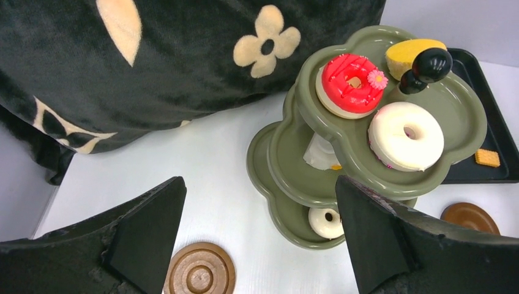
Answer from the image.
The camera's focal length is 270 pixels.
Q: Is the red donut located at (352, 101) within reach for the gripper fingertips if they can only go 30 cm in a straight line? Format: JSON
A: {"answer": true}
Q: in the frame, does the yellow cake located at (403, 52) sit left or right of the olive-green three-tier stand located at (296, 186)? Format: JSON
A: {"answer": "right"}
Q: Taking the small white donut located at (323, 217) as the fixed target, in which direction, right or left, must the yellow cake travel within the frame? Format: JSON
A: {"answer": "left"}
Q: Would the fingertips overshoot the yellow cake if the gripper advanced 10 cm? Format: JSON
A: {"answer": false}
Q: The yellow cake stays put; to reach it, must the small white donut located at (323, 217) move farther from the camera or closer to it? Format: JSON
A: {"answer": "closer"}
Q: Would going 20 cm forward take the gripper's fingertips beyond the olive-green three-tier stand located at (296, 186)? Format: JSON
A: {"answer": true}
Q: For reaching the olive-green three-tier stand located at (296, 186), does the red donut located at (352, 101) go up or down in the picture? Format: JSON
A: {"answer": "down"}
